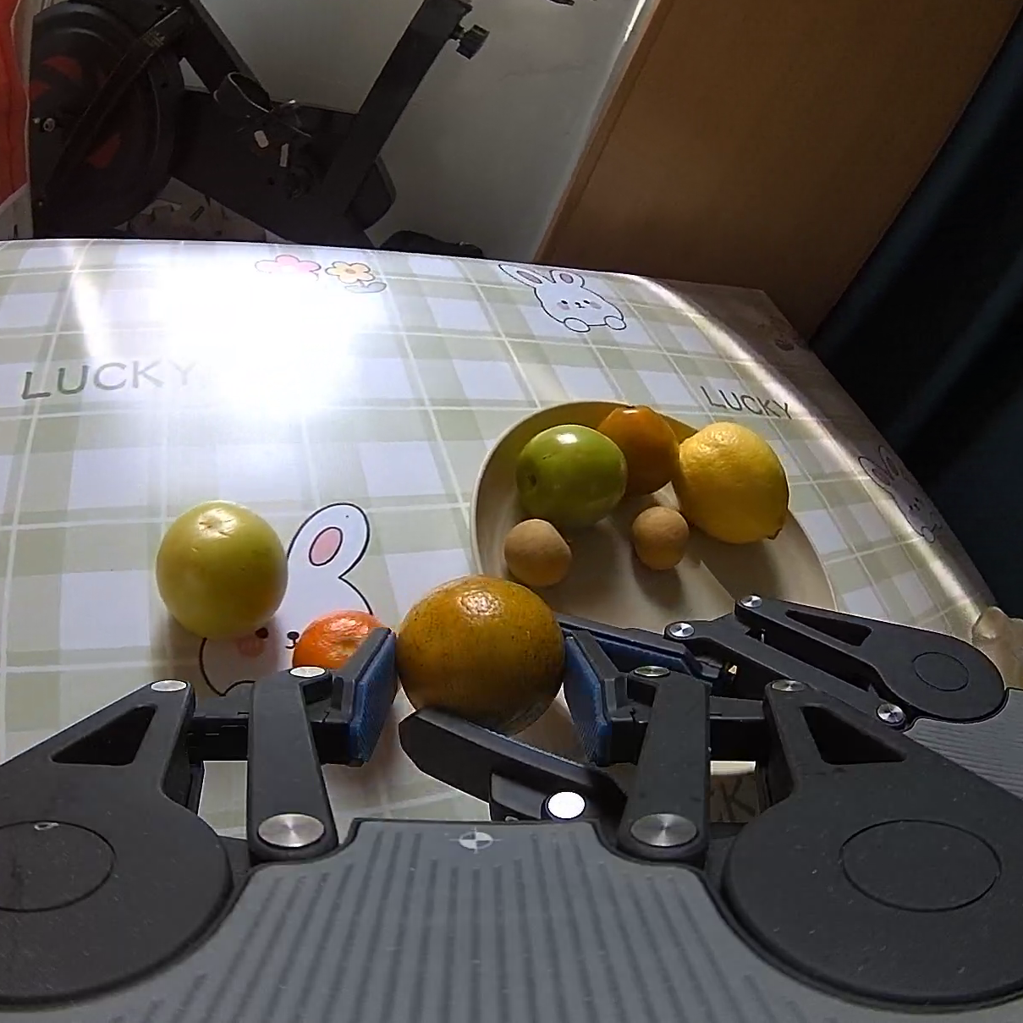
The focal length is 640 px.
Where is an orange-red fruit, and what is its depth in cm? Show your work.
Pixel: (640, 448)
Endpoints: (628, 408), (662, 487)
Apparent span = sqrt((662 - 628)^2 + (487 - 408)^2) = 86 px
Actual span: about 4.1 cm
Depth = focal length * actual span / apparent span = 640 * 4.1 / 86 = 30.5 cm
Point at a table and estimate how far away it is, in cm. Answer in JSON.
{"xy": [66, 474], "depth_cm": 22.2}
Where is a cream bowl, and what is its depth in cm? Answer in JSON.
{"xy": [490, 515], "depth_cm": 25.9}
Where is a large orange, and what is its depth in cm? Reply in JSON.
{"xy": [481, 655], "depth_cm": 13.0}
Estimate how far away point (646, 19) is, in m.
0.443
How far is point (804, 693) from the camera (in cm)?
8.9
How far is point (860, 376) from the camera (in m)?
0.574
